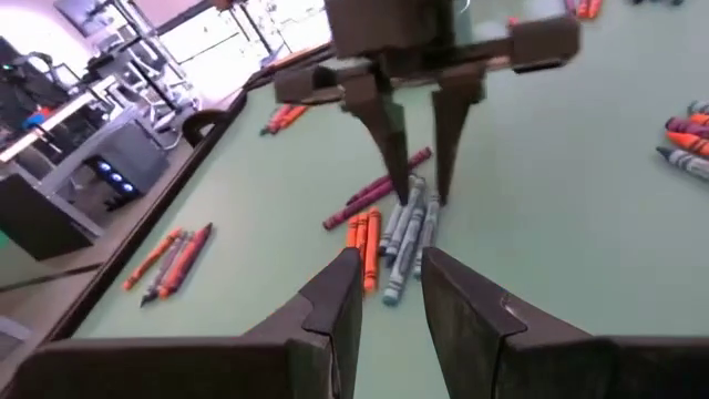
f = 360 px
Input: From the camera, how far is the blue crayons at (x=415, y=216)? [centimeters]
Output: 28.3 centimeters
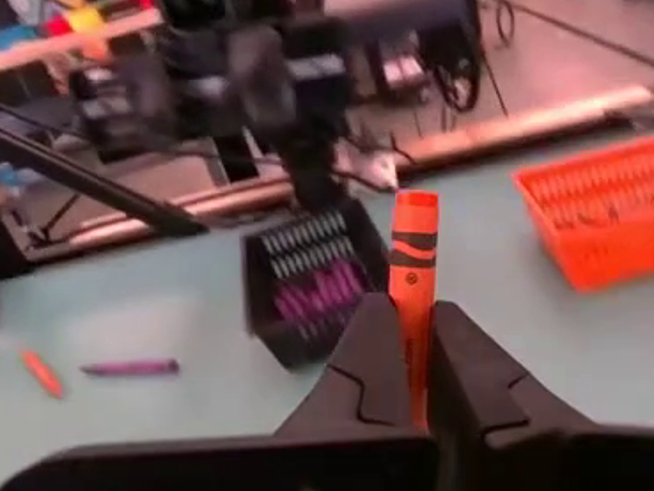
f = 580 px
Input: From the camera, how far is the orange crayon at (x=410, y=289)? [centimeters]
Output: 10.1 centimeters
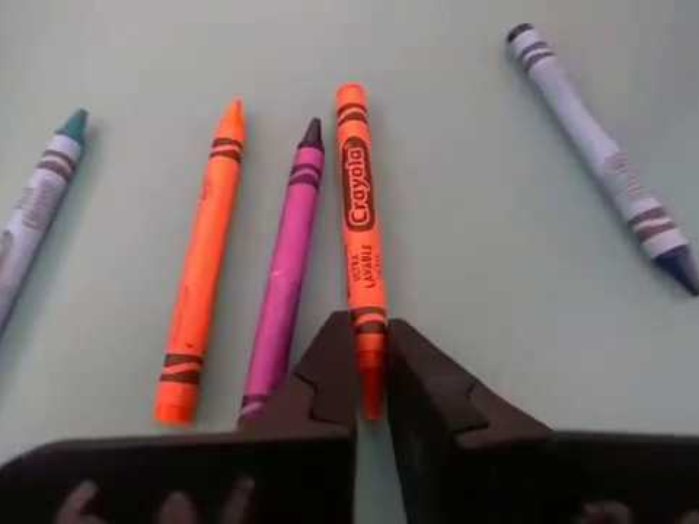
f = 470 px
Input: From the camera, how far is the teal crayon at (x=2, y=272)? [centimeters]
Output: 11.3 centimeters
